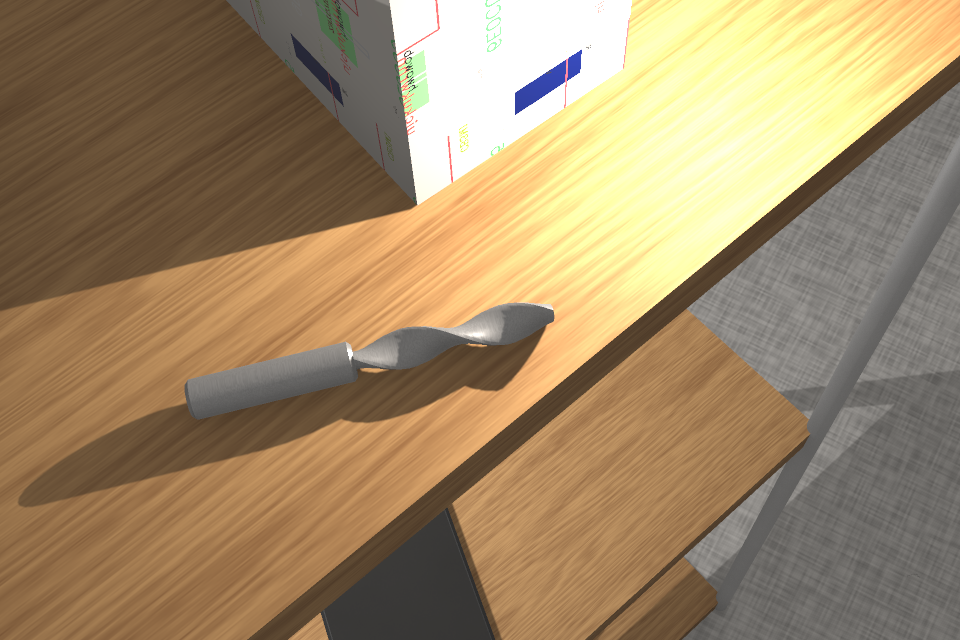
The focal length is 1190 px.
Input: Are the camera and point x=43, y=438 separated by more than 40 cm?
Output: No
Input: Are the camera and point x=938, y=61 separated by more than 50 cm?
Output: No
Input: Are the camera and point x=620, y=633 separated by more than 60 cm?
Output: Yes
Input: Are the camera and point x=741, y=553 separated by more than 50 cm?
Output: Yes
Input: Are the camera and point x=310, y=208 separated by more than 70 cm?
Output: No
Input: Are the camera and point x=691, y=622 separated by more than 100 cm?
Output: No
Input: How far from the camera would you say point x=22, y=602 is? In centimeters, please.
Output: 24.3 cm
